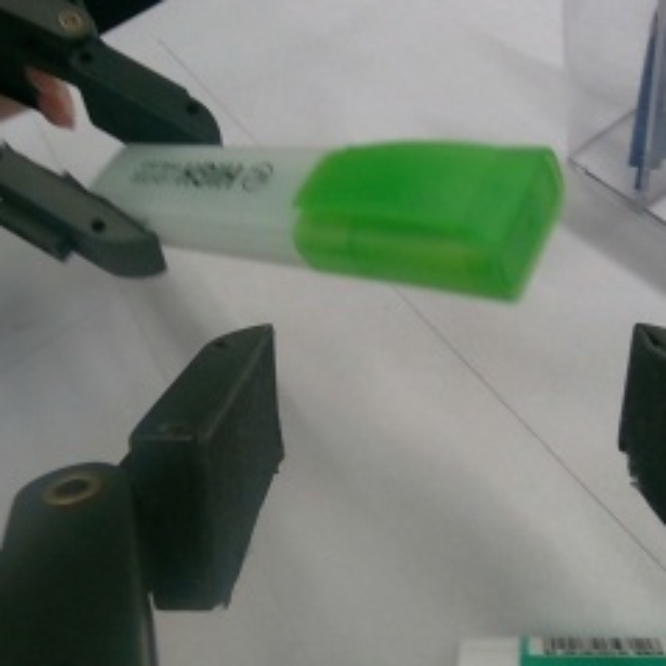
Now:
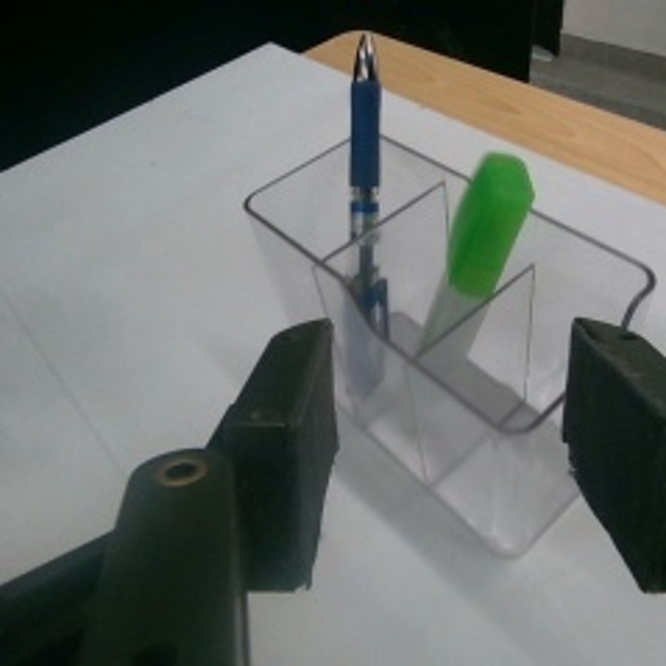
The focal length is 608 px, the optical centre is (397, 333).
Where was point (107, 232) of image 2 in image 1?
[310, 32]
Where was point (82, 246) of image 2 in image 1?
[285, 47]
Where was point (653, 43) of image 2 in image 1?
out of view
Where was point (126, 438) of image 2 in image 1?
hidden
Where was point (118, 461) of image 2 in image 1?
hidden
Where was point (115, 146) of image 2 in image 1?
out of view
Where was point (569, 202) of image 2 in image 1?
out of view
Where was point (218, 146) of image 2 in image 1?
out of view
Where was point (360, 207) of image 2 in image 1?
out of view
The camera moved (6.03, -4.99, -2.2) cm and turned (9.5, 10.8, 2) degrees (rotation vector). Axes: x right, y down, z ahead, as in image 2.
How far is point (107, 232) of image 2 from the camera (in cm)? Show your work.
In image 1: (310, 32)
Lens distortion: small
Without the rotation = (310, 32) rotated by (-9.5, -10.8, -2) degrees = (189, 144)
Disparity in y = 144 − 232 = -88 px
Pixels from centre = 144 − 333 = -189 px
Depth = (focal length × move down − pixels from centre × move ahead) / disparity = (608 × (-4.99) − (-189) × (-2.2)) / (-88) = (-3033.92 − 415.8) / (-88) = -3449.72 / (-88) = 39.2 cm
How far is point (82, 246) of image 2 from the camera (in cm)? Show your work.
In image 1: (285, 47)
Lens distortion: small
Without the rotation = (285, 47) rotated by (-9.5, -10.8, -2) degrees = (163, 157)
Disparity in y = 157 − 246 = -89 px
Pixels from centre = 157 − 333 = -176 px
Depth = (focal length × move down − pixels from centre × move ahead) / disparity = (608 × (-4.99) − (-176) × (-2.2)) / (-89) = (-3033.92 − 387.2) / (-89) = -3421.12 / (-89) = 38.4 cm
